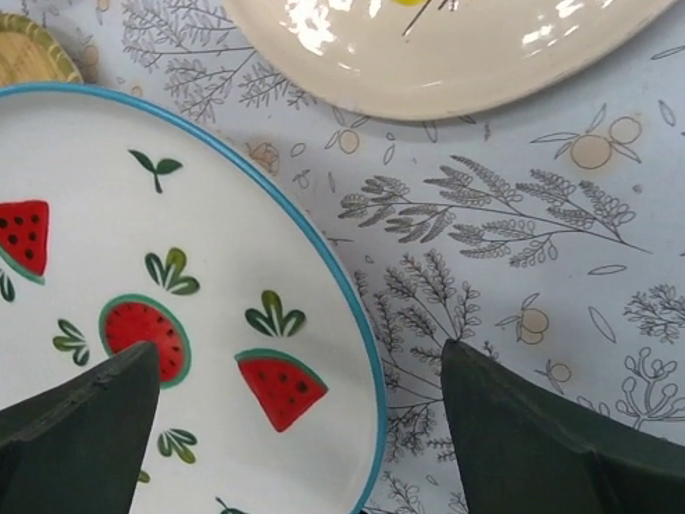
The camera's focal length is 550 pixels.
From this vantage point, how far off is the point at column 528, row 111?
18.7 centimeters

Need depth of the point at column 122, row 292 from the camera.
19.6 centimeters

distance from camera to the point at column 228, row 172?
16.0 centimeters

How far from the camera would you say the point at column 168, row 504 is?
22.9 centimeters

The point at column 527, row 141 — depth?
18.9 centimeters

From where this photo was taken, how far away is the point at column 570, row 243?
18.7 centimeters

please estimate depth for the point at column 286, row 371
18.7 centimeters

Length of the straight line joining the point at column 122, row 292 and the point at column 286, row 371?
6.8 centimeters

